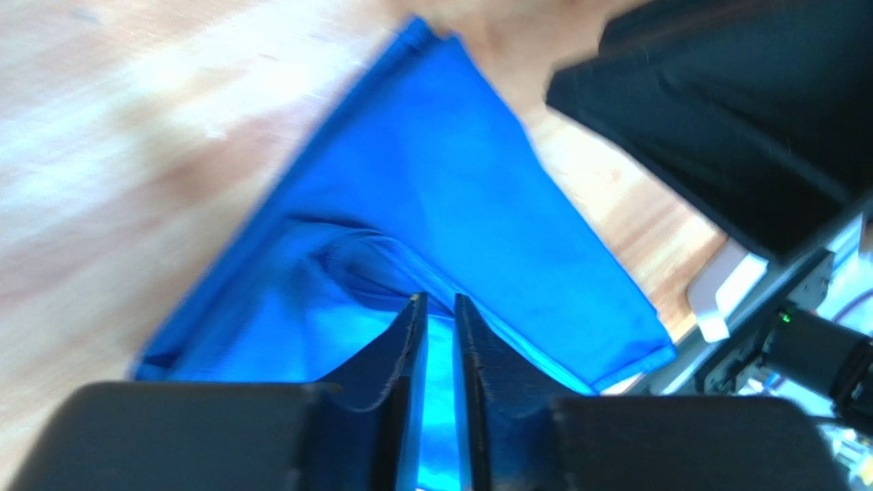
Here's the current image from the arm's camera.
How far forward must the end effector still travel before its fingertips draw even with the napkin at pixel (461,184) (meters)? Approximately 0.056 meters
